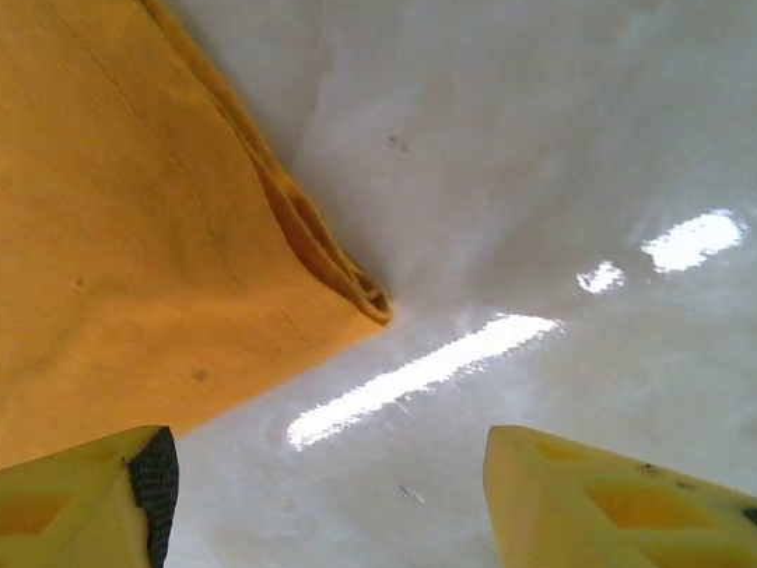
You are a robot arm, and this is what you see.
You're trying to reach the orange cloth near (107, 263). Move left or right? left
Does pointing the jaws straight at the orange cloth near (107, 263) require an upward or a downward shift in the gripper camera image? up
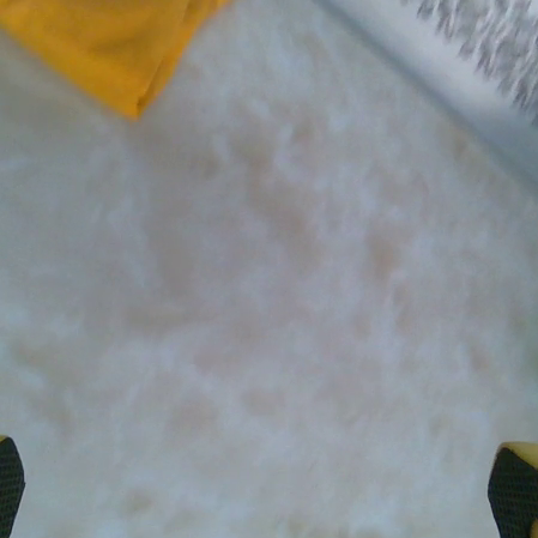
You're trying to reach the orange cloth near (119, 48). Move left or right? left
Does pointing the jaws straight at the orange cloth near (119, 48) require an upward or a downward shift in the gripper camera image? up
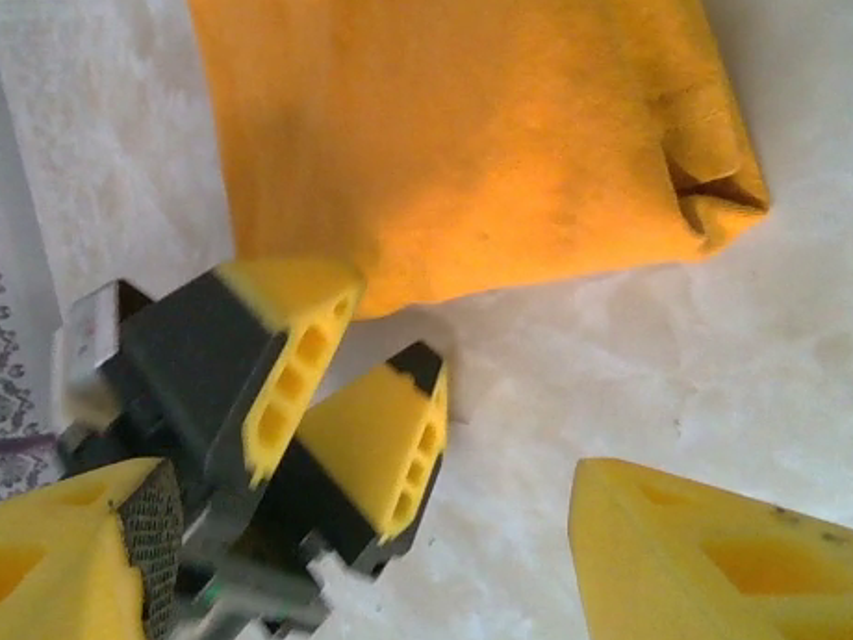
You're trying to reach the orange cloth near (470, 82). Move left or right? right
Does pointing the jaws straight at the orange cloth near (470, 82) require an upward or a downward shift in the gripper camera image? up
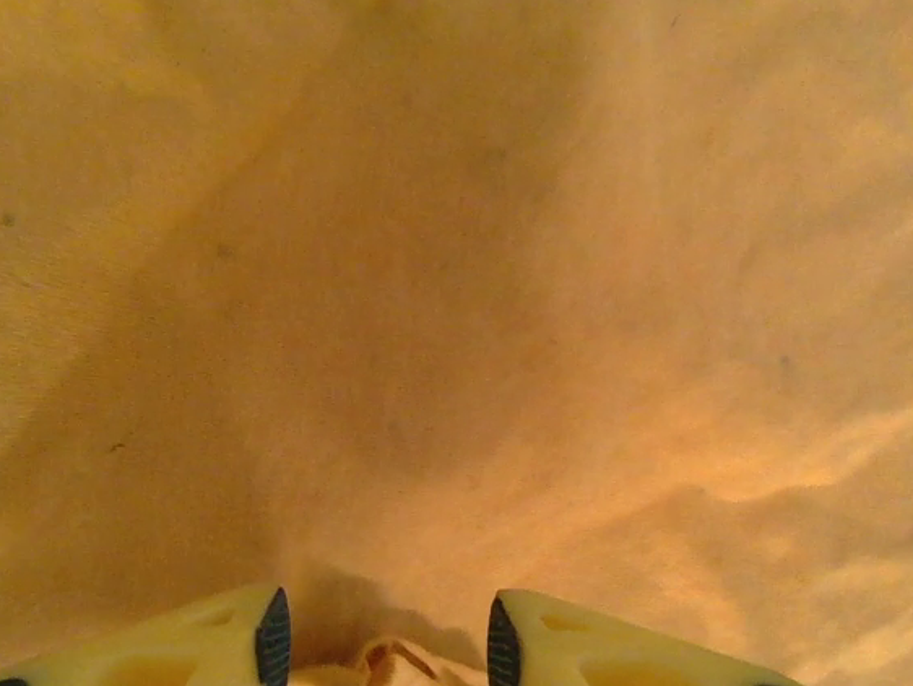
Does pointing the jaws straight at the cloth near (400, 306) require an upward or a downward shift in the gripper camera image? up
